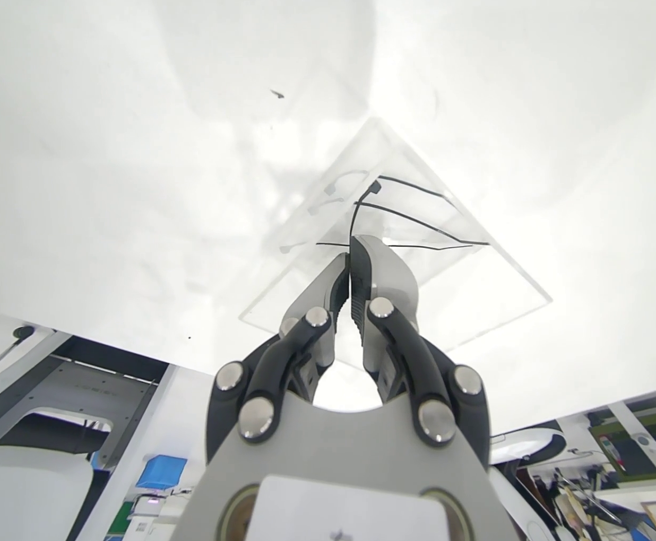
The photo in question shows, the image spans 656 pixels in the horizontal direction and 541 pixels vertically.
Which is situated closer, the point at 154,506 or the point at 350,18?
the point at 350,18

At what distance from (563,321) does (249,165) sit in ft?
0.778

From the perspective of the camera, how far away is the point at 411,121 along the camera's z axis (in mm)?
87

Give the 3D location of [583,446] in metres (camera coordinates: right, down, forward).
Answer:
(2.588, 1.773, 2.313)

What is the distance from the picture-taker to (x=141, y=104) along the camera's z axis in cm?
9.1

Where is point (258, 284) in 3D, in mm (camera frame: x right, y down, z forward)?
(-43, 8, 155)

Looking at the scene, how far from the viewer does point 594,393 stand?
245mm

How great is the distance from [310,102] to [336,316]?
8.5 cm

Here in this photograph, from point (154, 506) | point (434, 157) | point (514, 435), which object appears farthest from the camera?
point (154, 506)

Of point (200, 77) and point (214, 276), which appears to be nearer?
point (200, 77)

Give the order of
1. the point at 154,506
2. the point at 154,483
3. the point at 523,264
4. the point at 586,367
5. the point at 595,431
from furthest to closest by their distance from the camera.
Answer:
the point at 154,506
the point at 154,483
the point at 595,431
the point at 586,367
the point at 523,264

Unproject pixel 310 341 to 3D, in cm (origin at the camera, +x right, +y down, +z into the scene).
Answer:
(-0.5, 2.3, 8.2)

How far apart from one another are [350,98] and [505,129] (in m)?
0.065

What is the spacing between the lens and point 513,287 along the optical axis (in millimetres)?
146

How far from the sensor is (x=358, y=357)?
0.212 m

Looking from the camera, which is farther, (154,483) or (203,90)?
(154,483)

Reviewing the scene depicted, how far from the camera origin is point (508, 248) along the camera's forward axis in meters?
0.125

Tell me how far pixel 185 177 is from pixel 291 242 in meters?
0.056

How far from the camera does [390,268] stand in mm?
99

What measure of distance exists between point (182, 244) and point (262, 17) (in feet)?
0.359

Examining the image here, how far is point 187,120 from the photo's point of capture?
0.307 ft

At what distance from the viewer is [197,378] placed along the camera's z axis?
70.41 inches

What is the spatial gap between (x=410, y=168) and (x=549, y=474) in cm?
450.7
